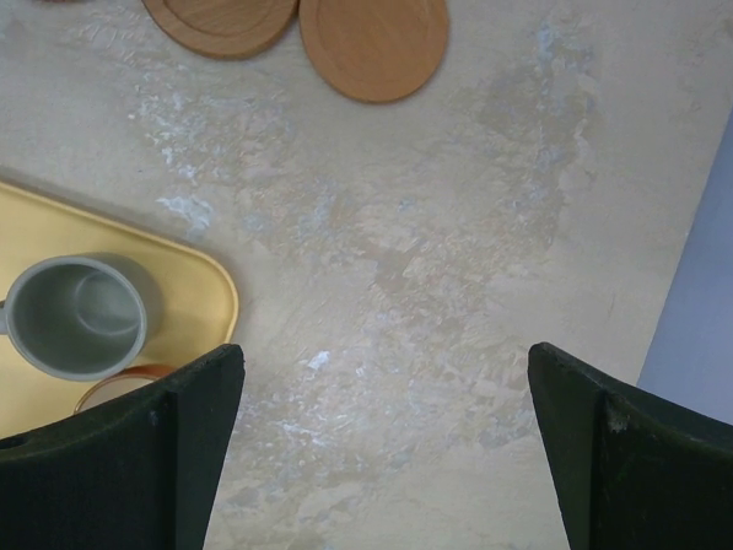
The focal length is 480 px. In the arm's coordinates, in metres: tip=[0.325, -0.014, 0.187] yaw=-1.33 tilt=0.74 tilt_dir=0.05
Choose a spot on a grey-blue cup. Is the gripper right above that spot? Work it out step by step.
Grey-blue cup: at (79, 316)
Going straight down, the gripper lands at: (341, 280)
Gap right in the picture ≈ -0.158 m
Gap up in the picture ≈ -0.015 m
Picture right, in the arm's axes = (cos(yaw), sin(yaw)) = (cos(-1.33), sin(-1.33)) = (0.238, -0.971)
Picture up, in the arm's axes = (-sin(yaw), cos(yaw)) = (0.971, 0.238)
Move = gap right × picture right + gap up × picture up = -0.158 × (0.238, -0.971) + (-0.015) × (0.971, 0.238) = (-0.052, 0.150) m
New position = tip + move = (0.325, -0.014) + (-0.052, 0.150) = (0.273, 0.136) m
Length of the move = √((-0.052)² + 0.150²) = 0.159 m
Lined up (within 0.02 m)? 0.159 ≥ 0.02, so no
